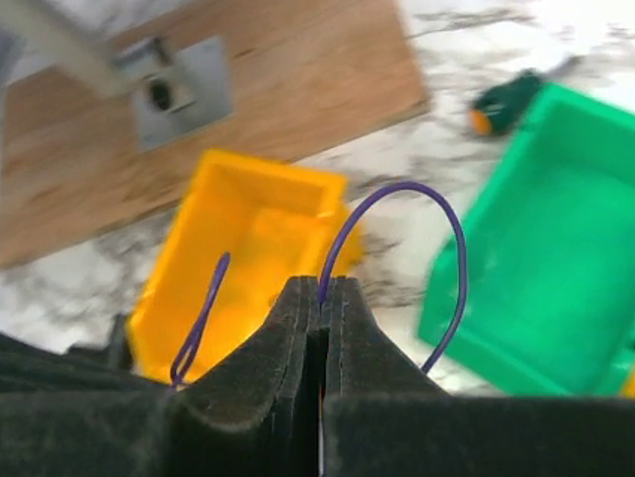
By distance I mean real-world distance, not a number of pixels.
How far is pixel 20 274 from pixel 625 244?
0.530 metres

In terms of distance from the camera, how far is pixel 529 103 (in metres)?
0.424

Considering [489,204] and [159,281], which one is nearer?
[489,204]

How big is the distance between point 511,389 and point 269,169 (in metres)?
0.216

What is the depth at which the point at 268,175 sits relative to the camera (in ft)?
1.376

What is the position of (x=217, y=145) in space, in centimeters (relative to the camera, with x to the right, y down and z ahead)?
(-8.9, -8.3, 52.7)

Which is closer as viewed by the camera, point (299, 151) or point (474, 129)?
point (474, 129)

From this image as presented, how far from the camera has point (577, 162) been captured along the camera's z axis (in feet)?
1.324

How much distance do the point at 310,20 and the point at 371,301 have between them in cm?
27.2

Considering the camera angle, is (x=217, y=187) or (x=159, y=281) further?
(x=217, y=187)

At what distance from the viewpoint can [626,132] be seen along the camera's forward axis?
13.20 inches

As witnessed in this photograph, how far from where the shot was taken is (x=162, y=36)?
60.0cm

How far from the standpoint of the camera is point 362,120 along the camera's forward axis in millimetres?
481

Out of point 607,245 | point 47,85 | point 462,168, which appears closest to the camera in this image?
point 607,245

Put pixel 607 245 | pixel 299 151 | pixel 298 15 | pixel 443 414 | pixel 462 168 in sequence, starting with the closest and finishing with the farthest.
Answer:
pixel 443 414 < pixel 607 245 < pixel 462 168 < pixel 299 151 < pixel 298 15

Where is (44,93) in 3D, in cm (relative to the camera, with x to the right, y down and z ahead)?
(-29.3, -15.6, 63.7)

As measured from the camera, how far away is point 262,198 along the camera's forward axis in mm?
473

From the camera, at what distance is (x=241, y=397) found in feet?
0.250

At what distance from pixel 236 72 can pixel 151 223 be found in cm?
16.0

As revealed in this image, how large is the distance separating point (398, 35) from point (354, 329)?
17.37 inches

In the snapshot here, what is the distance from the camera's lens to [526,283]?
0.398 meters

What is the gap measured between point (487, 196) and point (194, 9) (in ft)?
1.307

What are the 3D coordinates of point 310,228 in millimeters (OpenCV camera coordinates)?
(-6, -9, 476)
